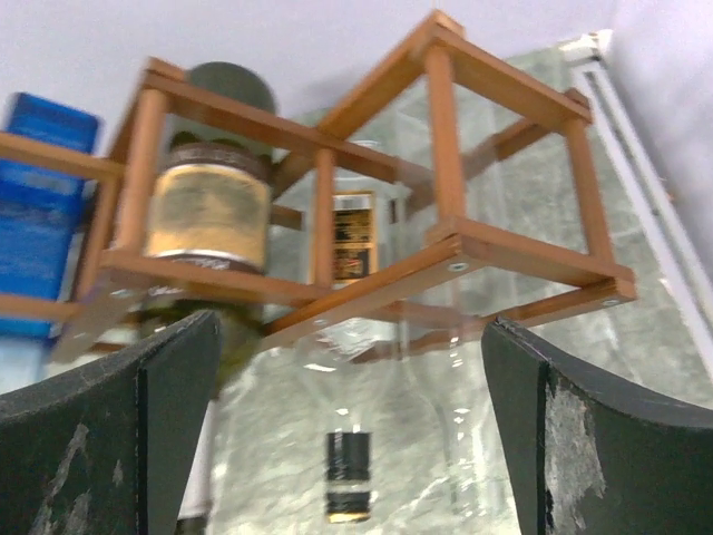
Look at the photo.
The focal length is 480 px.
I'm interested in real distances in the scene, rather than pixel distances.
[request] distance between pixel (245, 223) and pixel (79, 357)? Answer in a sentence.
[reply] The 3D distance between pixel (245, 223) and pixel (79, 357) comes to 0.158 meters.
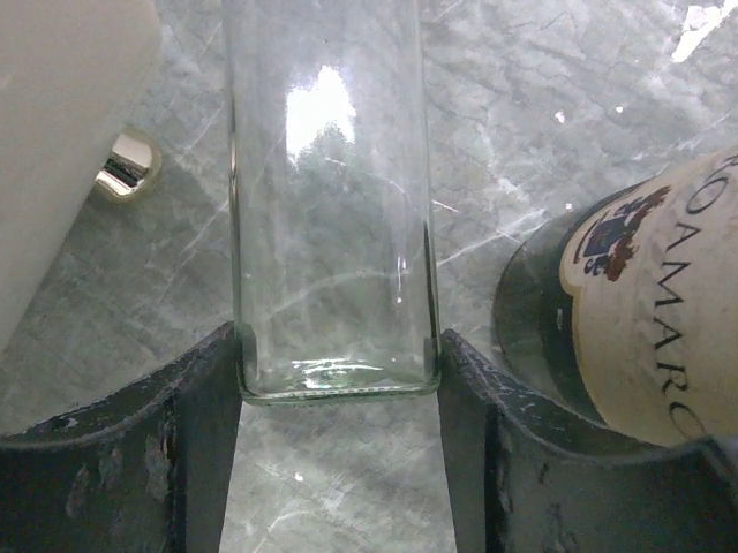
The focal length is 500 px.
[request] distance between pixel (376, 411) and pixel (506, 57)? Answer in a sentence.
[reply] The 3D distance between pixel (376, 411) and pixel (506, 57) comes to 0.139 meters.
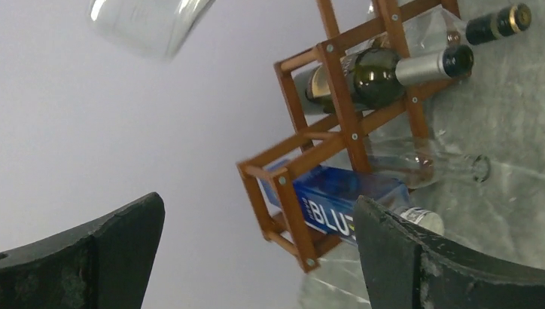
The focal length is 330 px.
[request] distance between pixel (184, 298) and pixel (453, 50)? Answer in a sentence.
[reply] The 3D distance between pixel (184, 298) and pixel (453, 50) comes to 0.524 meters.
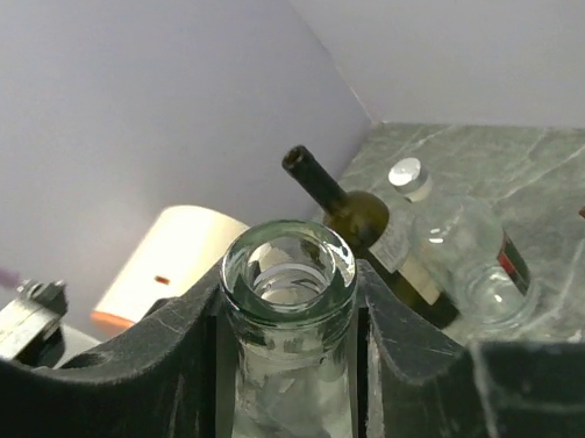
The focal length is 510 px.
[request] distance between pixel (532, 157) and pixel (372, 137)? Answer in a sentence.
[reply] The 3D distance between pixel (532, 157) and pixel (372, 137) comes to 0.335 meters.
